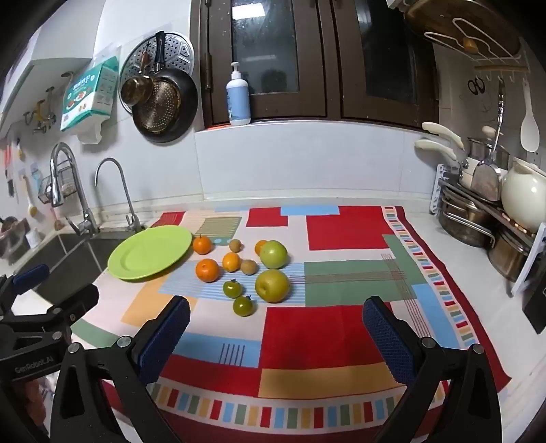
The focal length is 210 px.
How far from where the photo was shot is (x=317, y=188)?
57.1 centimetres

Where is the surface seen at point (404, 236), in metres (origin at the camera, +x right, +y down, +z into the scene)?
(0.308, 0.006, 0.438)

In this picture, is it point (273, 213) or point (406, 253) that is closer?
point (406, 253)

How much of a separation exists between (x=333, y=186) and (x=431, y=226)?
31.1 cm

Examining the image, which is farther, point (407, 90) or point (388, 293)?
point (407, 90)

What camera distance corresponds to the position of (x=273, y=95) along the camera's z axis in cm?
50.7

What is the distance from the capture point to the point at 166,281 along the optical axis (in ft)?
1.143

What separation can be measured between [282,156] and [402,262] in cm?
39.1

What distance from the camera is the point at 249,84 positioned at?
1.638 ft

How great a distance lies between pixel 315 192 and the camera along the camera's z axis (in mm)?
571

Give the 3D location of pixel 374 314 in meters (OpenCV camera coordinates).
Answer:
(0.048, 0.039, 0.089)

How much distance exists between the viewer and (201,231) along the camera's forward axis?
1.695 ft

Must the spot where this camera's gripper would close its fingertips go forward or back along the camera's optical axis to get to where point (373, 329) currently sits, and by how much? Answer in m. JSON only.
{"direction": "back", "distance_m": 0.041}

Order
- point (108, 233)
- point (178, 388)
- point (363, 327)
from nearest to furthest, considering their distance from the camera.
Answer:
1. point (178, 388)
2. point (363, 327)
3. point (108, 233)

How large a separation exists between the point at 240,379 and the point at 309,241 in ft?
1.028

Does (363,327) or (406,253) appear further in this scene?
(406,253)

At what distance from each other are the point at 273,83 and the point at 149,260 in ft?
1.874

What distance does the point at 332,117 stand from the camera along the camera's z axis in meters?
0.523

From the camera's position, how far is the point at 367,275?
33.9cm

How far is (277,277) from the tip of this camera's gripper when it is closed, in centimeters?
16.4

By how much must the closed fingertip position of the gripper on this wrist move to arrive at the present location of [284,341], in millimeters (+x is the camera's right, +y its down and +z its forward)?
(9, 100, 113)

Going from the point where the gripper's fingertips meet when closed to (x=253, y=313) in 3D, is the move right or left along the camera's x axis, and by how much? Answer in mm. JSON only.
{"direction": "left", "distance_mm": 34}

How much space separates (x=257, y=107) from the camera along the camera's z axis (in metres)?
0.526

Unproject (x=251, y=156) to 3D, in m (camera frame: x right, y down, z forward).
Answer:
(-0.067, -0.209, 0.538)

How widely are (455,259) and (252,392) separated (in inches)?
18.65

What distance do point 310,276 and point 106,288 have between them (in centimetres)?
41.2

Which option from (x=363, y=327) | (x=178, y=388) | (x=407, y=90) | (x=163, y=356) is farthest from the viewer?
(x=407, y=90)
